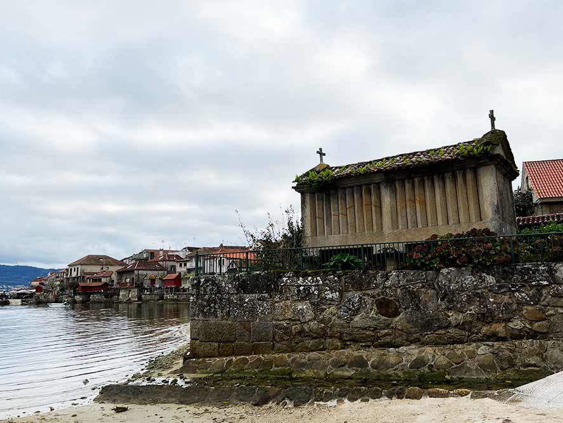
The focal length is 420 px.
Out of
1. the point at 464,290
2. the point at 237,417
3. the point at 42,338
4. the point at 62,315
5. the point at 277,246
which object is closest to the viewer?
the point at 237,417

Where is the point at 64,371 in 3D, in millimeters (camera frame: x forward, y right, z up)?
(13567, -6870, -5075)

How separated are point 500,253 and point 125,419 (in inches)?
320

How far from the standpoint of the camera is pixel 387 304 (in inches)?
373

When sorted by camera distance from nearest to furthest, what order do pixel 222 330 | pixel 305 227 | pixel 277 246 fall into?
1. pixel 222 330
2. pixel 305 227
3. pixel 277 246

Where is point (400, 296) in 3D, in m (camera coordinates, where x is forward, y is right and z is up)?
(9.40, 2.67, -1.90)

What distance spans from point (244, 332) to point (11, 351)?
14.4 m

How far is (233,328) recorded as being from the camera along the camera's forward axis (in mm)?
10564

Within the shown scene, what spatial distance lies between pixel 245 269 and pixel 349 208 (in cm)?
351

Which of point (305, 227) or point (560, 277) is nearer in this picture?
point (560, 277)

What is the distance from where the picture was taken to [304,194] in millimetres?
12729

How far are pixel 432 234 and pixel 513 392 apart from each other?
4755 millimetres

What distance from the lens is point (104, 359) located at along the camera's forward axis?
51.0 ft

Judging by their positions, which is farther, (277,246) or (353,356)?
(277,246)

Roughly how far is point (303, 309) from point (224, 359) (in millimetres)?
2334

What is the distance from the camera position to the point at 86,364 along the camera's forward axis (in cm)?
1466

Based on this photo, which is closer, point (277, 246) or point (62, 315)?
point (277, 246)

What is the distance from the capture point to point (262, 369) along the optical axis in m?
10.0

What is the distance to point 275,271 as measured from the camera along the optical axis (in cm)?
1051

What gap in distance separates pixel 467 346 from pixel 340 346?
8.96ft

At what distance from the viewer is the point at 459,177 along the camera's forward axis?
10802 millimetres

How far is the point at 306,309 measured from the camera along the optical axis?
33.1 ft

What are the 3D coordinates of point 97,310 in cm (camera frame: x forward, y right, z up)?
(5584, -2395, -1291)
